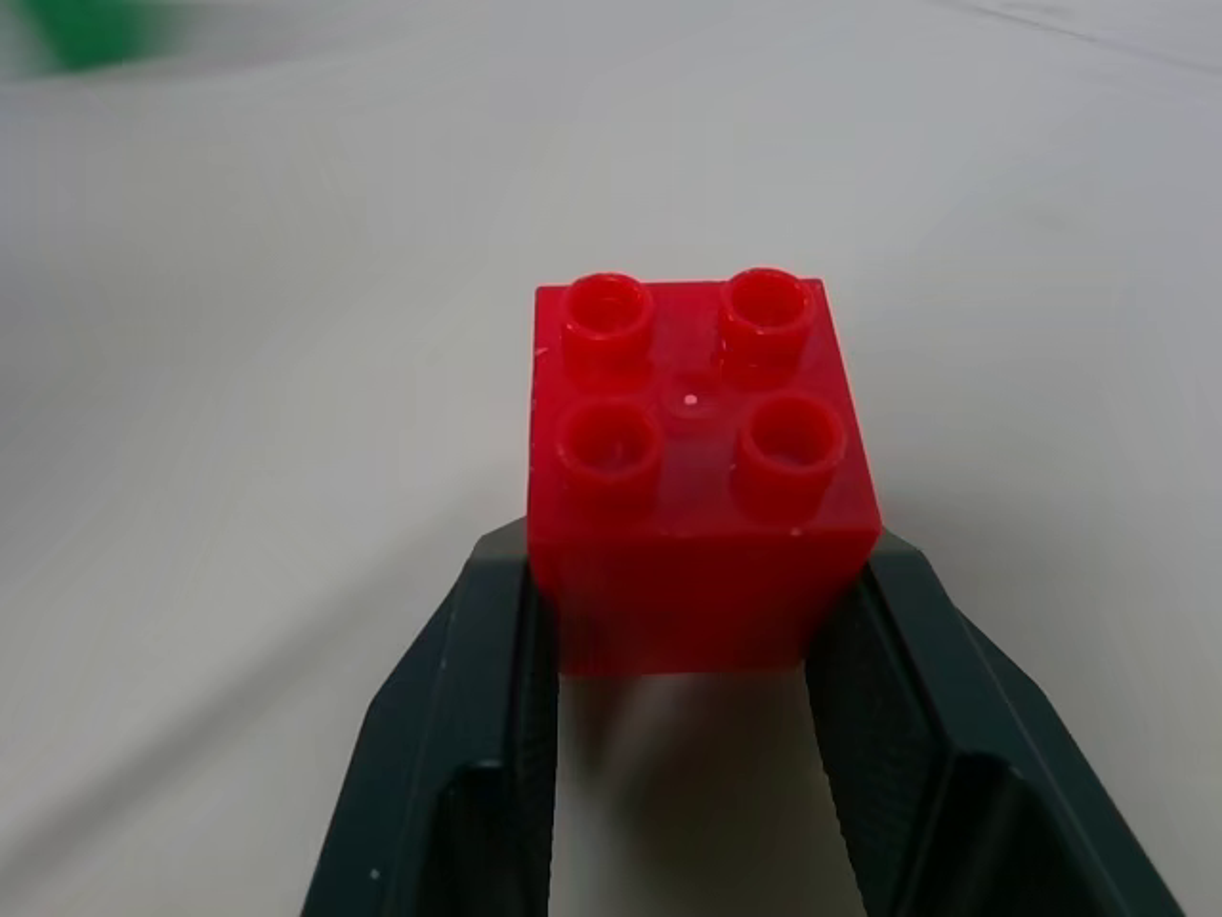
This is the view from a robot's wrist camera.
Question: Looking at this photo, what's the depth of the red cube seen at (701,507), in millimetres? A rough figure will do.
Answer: Estimated at 68 millimeters.

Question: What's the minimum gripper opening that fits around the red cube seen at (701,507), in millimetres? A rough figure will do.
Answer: Something like 31 millimeters.

